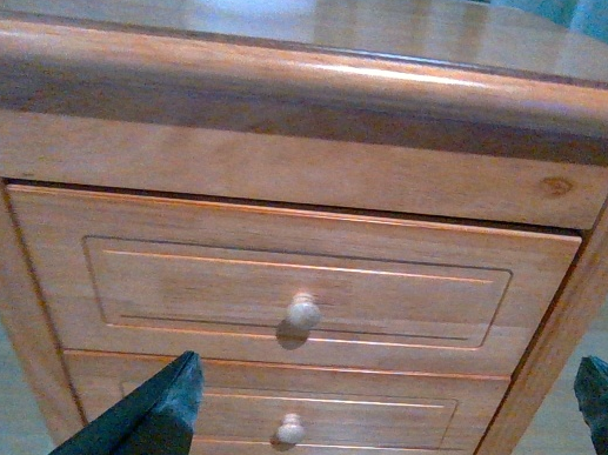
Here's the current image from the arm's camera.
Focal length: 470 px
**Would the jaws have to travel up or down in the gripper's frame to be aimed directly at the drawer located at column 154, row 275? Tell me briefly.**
Move down.

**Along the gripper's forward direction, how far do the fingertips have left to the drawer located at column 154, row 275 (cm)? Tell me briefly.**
Still 20.0 cm.

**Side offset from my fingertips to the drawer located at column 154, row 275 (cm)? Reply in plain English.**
14.0 cm left to line up with the drawer located at column 154, row 275.

